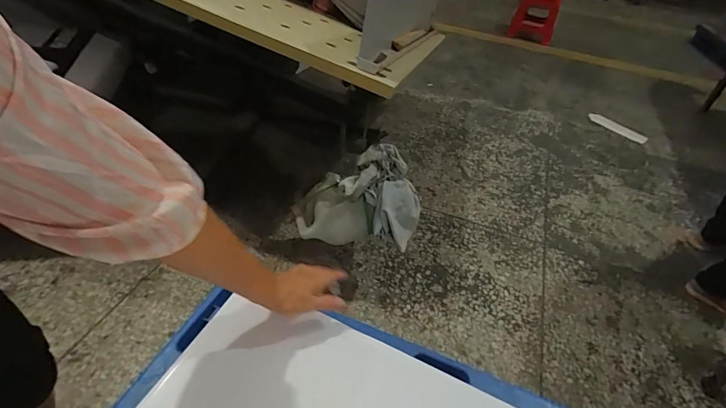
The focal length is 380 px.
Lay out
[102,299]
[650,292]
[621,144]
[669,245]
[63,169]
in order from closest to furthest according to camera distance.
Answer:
[63,169]
[102,299]
[650,292]
[669,245]
[621,144]

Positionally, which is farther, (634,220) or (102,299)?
(634,220)

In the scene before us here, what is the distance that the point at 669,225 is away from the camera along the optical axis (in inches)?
51.05

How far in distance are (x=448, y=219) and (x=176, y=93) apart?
1.08 metres

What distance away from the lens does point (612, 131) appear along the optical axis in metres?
1.72

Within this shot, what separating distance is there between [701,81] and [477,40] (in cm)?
121.8

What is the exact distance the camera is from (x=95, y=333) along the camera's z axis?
0.86 meters

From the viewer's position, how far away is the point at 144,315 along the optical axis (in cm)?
89.3

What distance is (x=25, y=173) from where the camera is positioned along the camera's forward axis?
236 mm

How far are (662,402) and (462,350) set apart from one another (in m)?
0.45

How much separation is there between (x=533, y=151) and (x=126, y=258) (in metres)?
1.54

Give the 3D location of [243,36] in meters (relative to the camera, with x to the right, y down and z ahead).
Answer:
(-0.229, -0.322, 0.730)

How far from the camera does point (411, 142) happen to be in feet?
5.05

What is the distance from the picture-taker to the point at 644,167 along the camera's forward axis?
151.8 cm

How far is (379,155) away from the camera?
2.853 feet

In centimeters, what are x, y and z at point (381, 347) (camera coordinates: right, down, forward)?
(2.8, 21.8, 57.7)

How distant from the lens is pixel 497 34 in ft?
7.95

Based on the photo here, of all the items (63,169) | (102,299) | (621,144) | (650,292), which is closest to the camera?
(63,169)

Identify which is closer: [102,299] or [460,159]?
[102,299]

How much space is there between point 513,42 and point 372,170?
77.97 inches

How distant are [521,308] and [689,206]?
0.86 meters

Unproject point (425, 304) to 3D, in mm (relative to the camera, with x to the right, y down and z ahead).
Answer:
(165, 265, 1001)

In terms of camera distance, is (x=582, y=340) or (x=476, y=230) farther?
(x=476, y=230)
